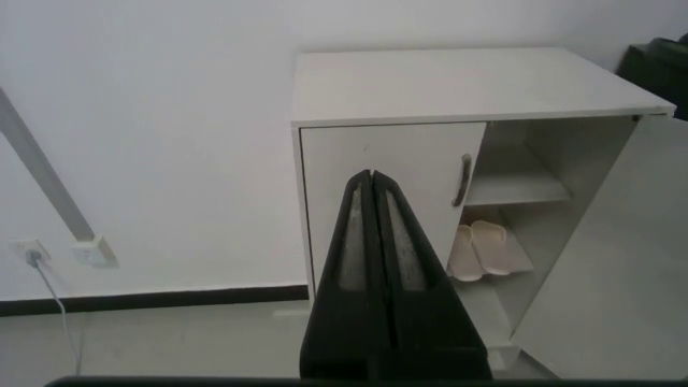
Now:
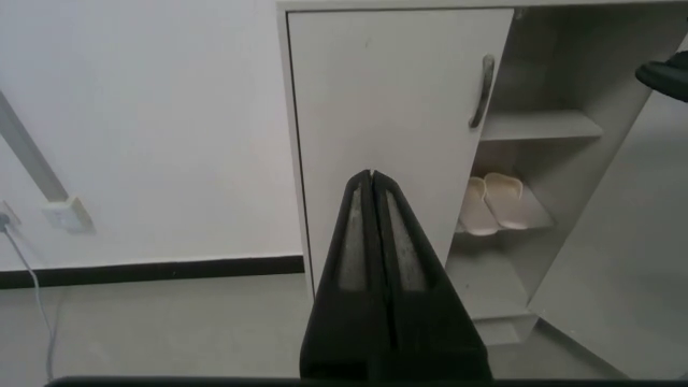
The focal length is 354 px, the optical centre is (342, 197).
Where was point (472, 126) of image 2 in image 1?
[455, 205]
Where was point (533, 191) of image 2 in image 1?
[516, 236]
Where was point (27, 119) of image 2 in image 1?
[63, 173]
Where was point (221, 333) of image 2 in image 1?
[232, 358]
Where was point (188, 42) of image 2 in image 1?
[208, 110]
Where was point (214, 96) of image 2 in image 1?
[229, 153]
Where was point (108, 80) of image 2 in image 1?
[136, 141]
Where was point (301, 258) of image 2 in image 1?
[306, 287]
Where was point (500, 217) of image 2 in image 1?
[484, 263]
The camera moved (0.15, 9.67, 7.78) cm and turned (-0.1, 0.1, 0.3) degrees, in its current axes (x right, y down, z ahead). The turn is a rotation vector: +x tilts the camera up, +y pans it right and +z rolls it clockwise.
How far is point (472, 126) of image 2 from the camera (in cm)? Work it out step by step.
In image 1: (455, 205)
Lens distortion: small
With the camera's turn undone = (455, 205) rotated by (0.1, -0.1, -0.3) degrees = (454, 204)
Shift in y = 204 - 126 = 78 px
Pixels from centre = 204 - 197 = 7 px
Depth = (focal length × move down - pixels from centre × move ahead) / shift = (354 × 9.67 - 7 × 7.78) / 78 = (3423.18 - 54.46) / 78 = 3368.72 / 78 = 43.2 cm
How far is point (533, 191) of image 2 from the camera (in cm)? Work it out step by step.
In image 1: (516, 236)
Lens distortion: small
With the camera's turn undone = (516, 236) rotated by (0.1, -0.1, -0.3) degrees = (515, 234)
Shift in y = 234 - 191 = 43 px
Pixels from centre = 234 - 197 = 37 px
Depth = (focal length × move down - pixels from centre × move ahead) / shift = (354 × 9.67 - 37 × 7.78) / 43 = (3423.18 - 287.86) / 43 = 3135.32 / 43 = 72.9 cm
